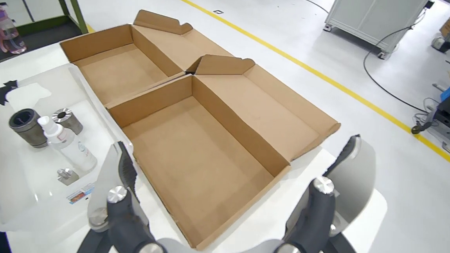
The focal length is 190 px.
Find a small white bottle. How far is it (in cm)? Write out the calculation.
Position in the image: (62, 138)
Edge pixels: (59, 151), (74, 133)
Size in the image = sqrt((74 - 59)^2 + (151 - 133)^2) = 23 px
True size: about 3.6 cm
Distance from the camera = focal length * true size / size in the image = 190 * 3.6 / 23 = 29.7 cm
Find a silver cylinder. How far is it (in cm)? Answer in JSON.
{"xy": [63, 116], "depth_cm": 38.8}
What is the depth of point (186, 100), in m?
0.51
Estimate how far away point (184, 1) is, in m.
2.51
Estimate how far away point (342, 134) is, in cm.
138.9
